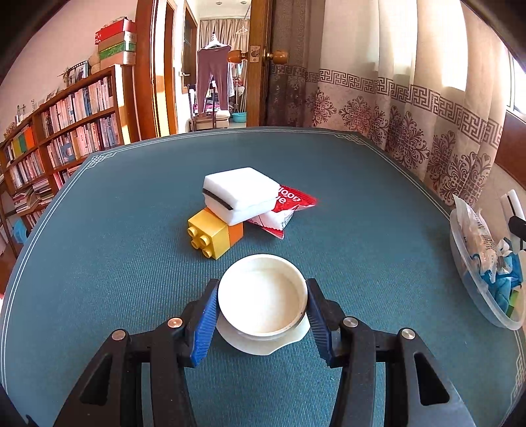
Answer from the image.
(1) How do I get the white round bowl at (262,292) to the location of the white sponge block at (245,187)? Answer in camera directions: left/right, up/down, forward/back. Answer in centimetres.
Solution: 1.4 centimeters left; 7.0 centimeters up; 5.0 centimeters forward
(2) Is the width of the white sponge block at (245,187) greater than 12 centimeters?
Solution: no
